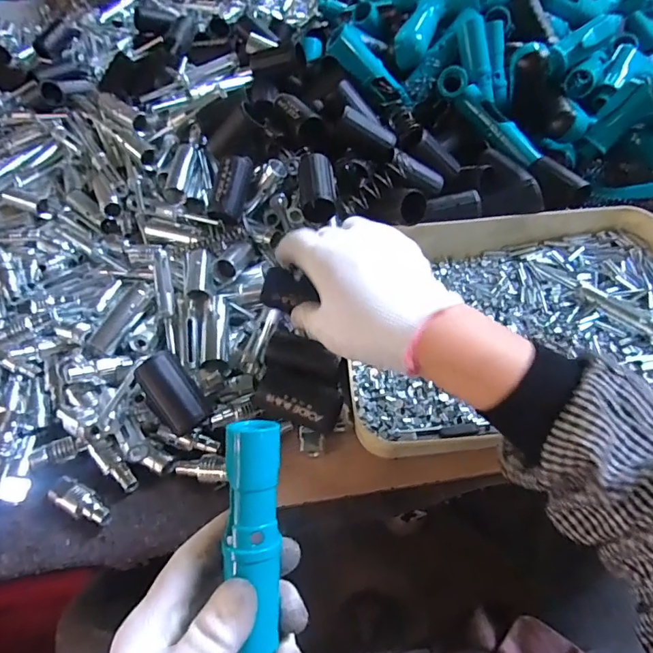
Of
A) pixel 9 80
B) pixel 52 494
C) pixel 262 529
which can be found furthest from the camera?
pixel 9 80

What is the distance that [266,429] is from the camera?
9.99 inches

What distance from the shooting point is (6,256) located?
487mm

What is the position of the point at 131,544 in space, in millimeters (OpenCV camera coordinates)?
(-144, 161, 350)

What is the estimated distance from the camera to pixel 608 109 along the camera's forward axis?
0.52 metres

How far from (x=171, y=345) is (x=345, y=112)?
28.3cm

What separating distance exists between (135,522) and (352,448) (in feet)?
0.57

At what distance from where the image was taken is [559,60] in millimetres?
523

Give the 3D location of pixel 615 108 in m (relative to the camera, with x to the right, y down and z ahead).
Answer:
(0.314, -0.237, 0.512)

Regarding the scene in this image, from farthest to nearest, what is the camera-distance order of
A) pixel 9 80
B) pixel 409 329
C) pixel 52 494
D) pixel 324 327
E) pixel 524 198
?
pixel 9 80, pixel 524 198, pixel 52 494, pixel 324 327, pixel 409 329

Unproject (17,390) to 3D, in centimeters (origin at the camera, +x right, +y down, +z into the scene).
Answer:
(-26.7, 5.6, 40.8)

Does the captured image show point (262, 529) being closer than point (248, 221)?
Yes

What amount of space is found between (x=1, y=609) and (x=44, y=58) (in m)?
0.94

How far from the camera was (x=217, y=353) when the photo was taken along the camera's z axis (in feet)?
1.31

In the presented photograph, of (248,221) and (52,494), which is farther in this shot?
(248,221)

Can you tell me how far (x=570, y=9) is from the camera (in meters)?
0.68

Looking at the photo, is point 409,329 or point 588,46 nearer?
point 409,329

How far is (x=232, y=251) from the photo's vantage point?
458 mm

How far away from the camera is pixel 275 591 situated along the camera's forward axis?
255 mm

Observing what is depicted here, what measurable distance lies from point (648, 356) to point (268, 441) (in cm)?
32.1

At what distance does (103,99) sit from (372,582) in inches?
35.29

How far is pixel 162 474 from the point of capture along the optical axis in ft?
1.19

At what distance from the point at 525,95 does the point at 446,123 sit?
0.09 meters
